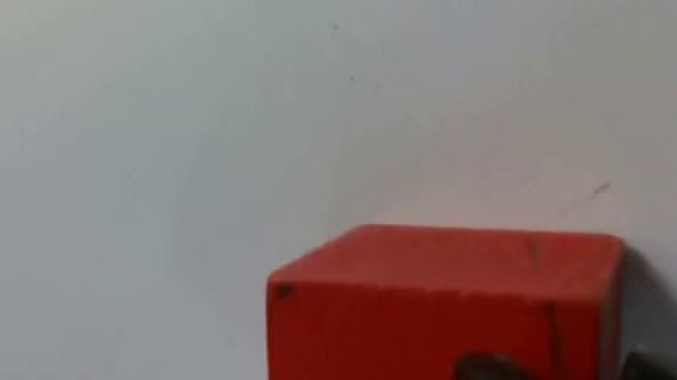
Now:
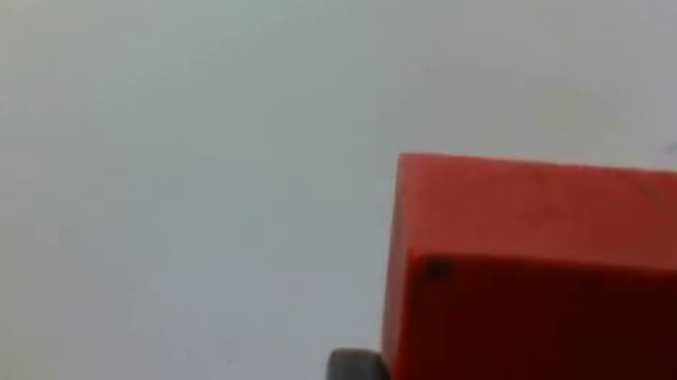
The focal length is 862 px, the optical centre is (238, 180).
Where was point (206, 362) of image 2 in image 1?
out of view
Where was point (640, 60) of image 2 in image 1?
out of view
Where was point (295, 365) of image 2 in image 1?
out of view
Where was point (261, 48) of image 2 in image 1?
[0, 20]
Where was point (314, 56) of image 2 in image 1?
[53, 7]
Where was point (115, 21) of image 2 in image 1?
out of view
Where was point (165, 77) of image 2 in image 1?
out of view
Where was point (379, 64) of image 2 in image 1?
out of view
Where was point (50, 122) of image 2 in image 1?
out of view
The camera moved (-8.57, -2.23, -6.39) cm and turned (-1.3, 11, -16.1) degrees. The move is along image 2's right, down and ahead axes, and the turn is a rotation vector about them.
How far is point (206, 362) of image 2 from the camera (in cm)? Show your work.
Match in image 1: out of view, so can't triangulate
Depth by eye ≈ 26.5 cm
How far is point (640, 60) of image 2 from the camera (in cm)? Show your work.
Match in image 1: out of view, so can't triangulate
Depth by eye ≈ 22.2 cm
